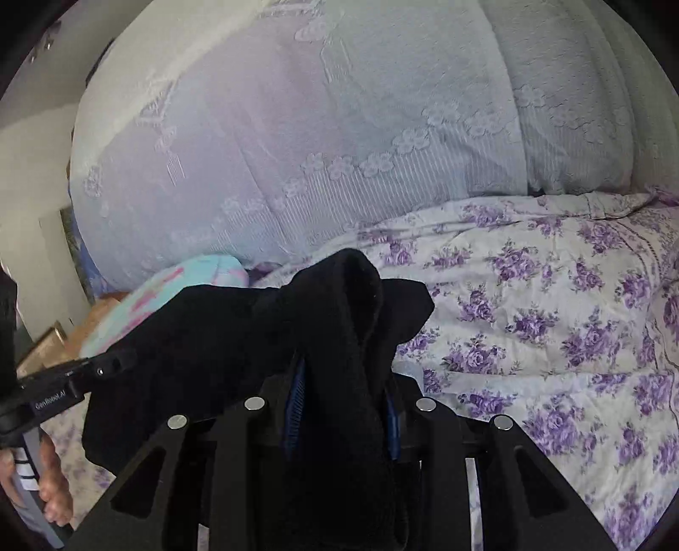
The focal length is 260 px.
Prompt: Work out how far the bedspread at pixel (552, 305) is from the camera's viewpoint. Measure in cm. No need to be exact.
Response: 22cm

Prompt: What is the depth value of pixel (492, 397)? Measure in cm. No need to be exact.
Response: 22cm

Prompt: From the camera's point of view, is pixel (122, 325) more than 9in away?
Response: yep

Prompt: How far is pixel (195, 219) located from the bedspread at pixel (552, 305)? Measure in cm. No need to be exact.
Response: 70cm

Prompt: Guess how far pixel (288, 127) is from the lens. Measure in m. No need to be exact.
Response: 0.38m

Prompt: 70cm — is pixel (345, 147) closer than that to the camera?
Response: yep

